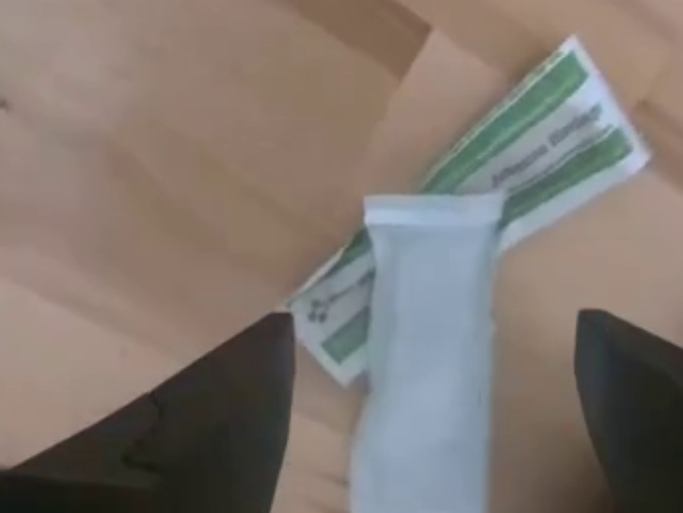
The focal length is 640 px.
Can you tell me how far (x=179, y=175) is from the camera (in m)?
0.141

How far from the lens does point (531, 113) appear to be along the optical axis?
139 mm

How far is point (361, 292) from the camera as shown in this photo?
5.97 inches

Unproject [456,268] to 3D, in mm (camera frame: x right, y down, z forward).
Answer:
(27, 3, 150)

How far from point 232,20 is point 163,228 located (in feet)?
0.154

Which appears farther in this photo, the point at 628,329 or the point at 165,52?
the point at 165,52

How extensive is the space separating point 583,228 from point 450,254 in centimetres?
3.5

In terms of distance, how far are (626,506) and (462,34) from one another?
100mm

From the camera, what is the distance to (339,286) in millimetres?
151

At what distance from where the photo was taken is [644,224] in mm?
155

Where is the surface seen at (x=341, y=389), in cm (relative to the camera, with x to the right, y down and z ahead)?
(0.0, 3.2, 16.0)

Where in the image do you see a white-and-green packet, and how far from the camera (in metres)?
[515, 155], 0.143 metres

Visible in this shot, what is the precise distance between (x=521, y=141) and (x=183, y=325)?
0.088 metres

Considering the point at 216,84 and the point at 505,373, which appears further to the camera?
the point at 505,373

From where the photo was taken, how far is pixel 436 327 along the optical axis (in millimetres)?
155

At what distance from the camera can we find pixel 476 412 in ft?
0.535

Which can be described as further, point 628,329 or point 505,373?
point 505,373

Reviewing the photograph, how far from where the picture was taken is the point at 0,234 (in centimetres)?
14.2

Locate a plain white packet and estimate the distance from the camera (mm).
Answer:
[426, 365], 157 mm
